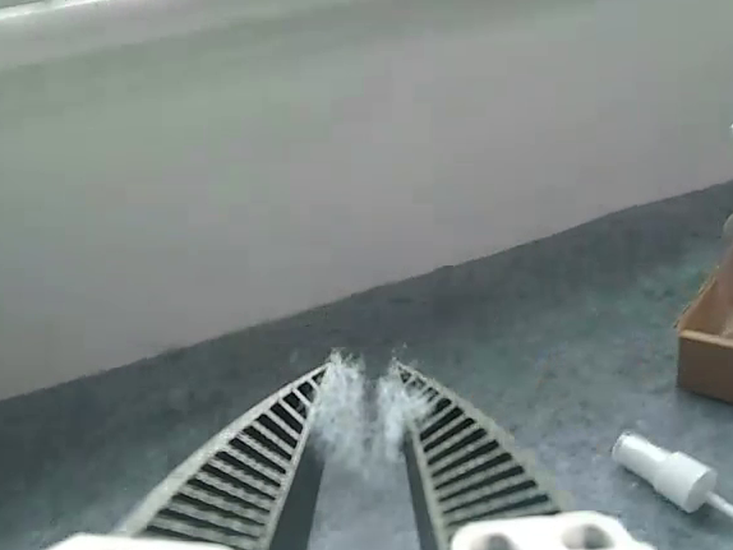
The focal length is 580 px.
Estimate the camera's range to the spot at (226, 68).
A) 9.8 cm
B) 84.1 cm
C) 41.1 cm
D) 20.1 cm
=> C
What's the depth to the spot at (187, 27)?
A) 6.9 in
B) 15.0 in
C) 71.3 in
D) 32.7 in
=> B
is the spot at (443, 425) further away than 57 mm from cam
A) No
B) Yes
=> B
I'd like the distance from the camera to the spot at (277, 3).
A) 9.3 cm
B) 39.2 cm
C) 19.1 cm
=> B
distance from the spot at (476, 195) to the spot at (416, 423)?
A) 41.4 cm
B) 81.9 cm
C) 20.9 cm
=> A
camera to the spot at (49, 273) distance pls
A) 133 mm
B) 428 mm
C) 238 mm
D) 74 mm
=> B
